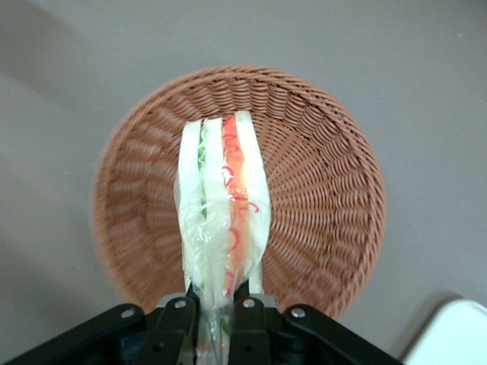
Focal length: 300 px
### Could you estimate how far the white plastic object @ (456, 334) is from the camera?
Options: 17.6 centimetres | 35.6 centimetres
35.6 centimetres

